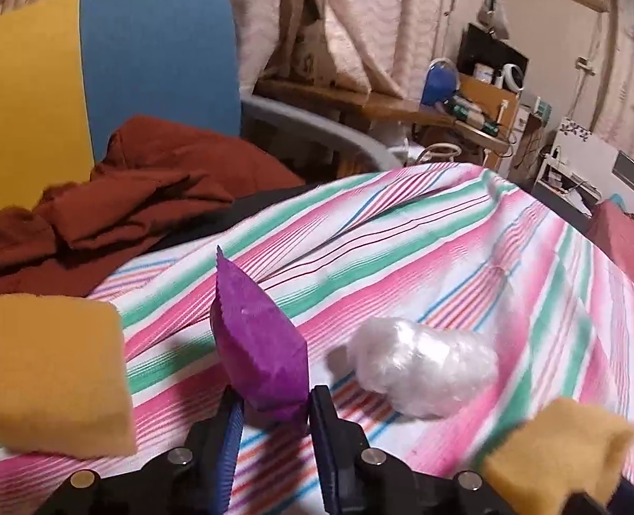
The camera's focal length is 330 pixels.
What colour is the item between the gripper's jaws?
It is purple.
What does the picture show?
A black gripper holds a small packet above a striped cloth with spongy pieces and a clear wrapped bundle on it, in a cluttered room.
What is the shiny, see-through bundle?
It looks like a bundle of clear plastic or bubble wrap.
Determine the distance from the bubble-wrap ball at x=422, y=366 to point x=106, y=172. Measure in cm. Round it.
44
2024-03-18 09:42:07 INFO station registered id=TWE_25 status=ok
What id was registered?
The registered id was TWE_25.
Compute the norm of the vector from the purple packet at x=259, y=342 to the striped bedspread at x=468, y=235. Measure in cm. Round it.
27
